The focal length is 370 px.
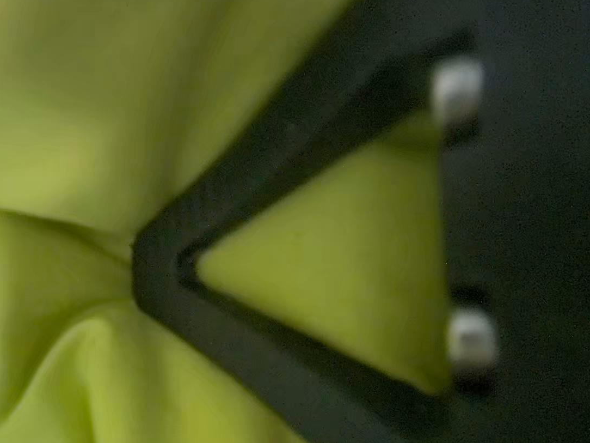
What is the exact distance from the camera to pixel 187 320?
0.244 feet

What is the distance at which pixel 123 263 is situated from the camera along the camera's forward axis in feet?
0.29

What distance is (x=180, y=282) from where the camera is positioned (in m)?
0.08

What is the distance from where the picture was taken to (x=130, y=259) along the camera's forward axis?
9.1 cm

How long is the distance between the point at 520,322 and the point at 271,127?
1.74 inches

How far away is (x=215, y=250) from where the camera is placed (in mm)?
78

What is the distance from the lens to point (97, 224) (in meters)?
0.08

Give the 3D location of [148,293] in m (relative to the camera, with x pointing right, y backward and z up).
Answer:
(-0.035, -0.081, -0.016)

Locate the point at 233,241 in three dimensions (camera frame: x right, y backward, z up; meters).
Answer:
(-0.014, -0.078, -0.004)

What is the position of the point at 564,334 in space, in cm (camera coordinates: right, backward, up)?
(2.8, -4.4, -1.2)

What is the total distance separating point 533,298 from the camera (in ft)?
0.15

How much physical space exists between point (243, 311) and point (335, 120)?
0.122 feet

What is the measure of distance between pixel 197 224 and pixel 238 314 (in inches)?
0.75

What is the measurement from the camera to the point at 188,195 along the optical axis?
7.4 centimetres

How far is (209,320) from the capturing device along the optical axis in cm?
7.1
